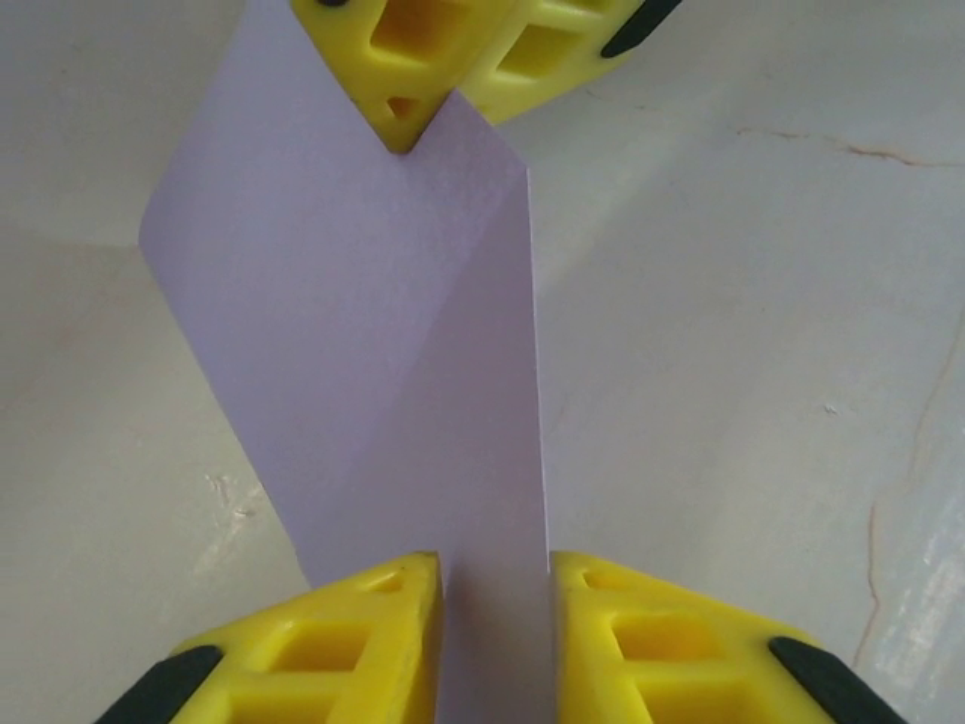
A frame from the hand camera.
Operator: How far is the paper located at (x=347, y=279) from the end effector fingertips in cm?
Robot: 6.3
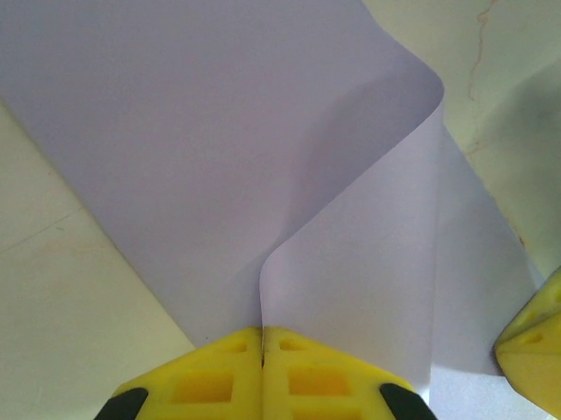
Operator: How far is the paper located at (x=239, y=127) from the end effector fingertips in cm?
Robot: 5.7
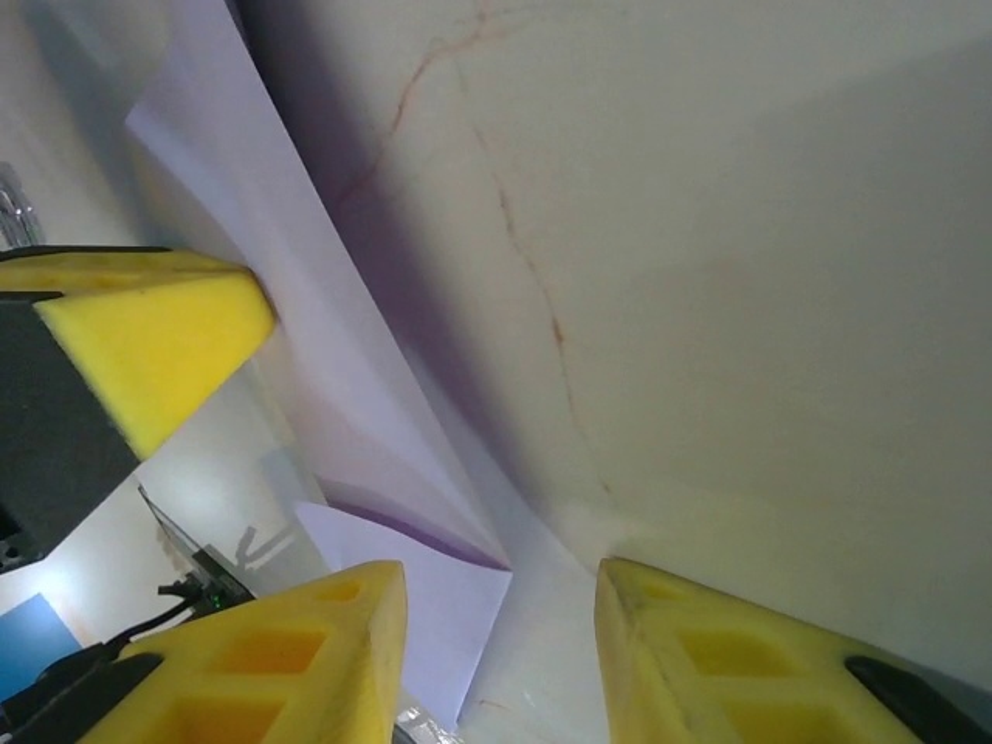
Operator: How far is the paper located at (x=225, y=177) from the end effector fingertips in cm?
Robot: 9.5
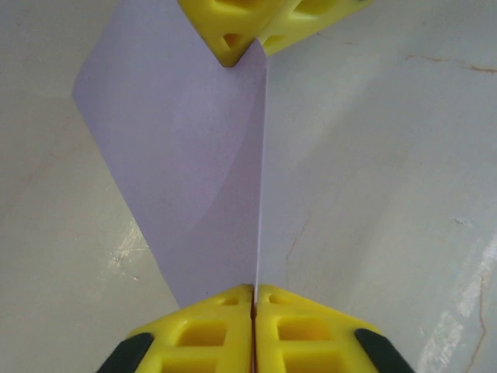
Operator: How far is the paper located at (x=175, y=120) from the end effector fingertips in cm?
Robot: 8.5
